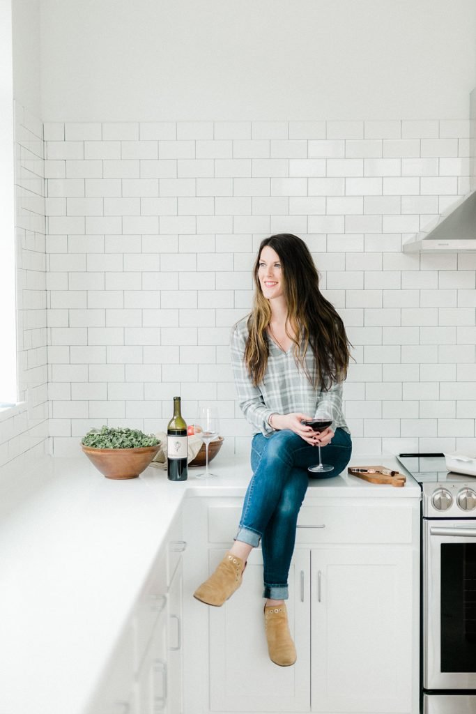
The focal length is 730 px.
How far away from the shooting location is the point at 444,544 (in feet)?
9.27

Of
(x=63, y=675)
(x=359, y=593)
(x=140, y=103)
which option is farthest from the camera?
(x=140, y=103)

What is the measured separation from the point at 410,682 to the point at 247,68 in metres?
2.74

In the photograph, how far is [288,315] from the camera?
3.09 metres

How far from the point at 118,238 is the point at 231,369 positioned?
0.81 m

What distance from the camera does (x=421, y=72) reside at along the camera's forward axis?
11.0 feet

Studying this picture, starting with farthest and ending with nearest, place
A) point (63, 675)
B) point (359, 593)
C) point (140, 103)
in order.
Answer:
point (140, 103), point (359, 593), point (63, 675)

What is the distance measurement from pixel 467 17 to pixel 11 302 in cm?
242

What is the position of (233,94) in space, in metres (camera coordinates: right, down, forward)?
(-0.02, -1.22, 3.36)

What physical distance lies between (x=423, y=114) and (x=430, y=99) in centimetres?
8

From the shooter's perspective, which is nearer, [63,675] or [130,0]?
[63,675]

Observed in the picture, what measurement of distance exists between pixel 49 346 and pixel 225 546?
1298mm

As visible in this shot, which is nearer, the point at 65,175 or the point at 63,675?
the point at 63,675

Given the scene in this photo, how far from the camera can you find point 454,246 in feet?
9.87

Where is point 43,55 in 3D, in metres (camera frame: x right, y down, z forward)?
(-0.90, -1.40, 3.37)

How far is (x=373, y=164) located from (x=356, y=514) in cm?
161

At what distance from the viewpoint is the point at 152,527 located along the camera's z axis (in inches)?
89.4

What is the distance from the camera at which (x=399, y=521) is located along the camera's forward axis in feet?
9.40

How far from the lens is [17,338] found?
9.88 ft

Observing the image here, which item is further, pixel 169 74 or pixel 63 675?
pixel 169 74

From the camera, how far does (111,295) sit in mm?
3447

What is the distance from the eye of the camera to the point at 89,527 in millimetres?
2250

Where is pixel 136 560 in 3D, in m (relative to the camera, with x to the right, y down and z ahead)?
(-0.27, 0.54, 1.94)
